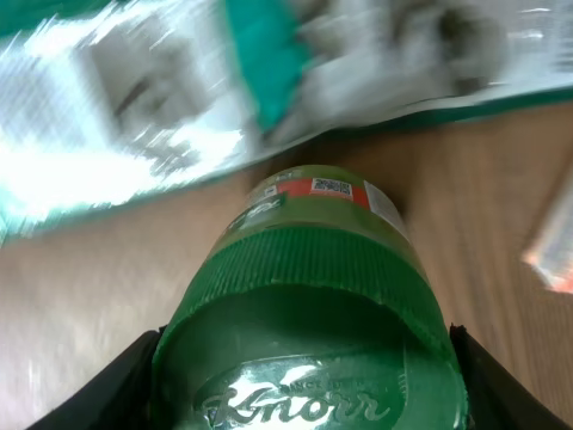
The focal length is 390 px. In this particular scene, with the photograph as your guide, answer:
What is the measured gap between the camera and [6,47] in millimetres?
132

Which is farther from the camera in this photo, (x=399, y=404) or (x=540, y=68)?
(x=540, y=68)

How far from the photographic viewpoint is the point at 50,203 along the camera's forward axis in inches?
6.12

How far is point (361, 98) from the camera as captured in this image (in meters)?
0.126

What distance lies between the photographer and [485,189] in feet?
0.508

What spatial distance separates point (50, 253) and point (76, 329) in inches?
1.68

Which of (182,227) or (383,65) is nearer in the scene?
(383,65)

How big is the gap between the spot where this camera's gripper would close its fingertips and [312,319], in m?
0.030

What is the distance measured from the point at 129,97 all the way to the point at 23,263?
109mm

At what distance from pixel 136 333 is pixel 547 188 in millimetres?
199

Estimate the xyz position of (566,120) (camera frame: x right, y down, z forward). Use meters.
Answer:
(0.107, -0.036, 0.143)

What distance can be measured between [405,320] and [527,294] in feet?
0.449

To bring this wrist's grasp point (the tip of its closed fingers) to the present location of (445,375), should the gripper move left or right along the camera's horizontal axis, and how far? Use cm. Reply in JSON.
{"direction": "right", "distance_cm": 2.6}

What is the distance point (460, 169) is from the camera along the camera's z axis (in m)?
0.153

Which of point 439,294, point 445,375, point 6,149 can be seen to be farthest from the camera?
point 439,294

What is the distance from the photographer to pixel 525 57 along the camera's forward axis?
12.1cm

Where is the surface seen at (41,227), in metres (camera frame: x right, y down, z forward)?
(-0.102, 0.005, 0.164)

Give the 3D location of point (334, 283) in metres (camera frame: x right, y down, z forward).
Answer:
(0.009, 0.012, 0.068)

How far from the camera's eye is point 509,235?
0.161 m

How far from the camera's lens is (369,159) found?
0.154 m

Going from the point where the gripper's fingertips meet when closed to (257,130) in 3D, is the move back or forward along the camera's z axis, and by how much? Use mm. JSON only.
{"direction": "forward", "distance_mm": 37}

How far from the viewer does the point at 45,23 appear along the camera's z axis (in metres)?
0.128

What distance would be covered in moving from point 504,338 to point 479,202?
0.238ft

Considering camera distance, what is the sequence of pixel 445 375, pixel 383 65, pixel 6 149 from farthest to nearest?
1. pixel 6 149
2. pixel 383 65
3. pixel 445 375

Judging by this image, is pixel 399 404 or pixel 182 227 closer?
pixel 399 404

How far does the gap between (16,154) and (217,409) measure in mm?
127

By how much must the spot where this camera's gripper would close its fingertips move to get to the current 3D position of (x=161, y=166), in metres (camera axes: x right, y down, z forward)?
(-0.048, -0.052, 0.047)
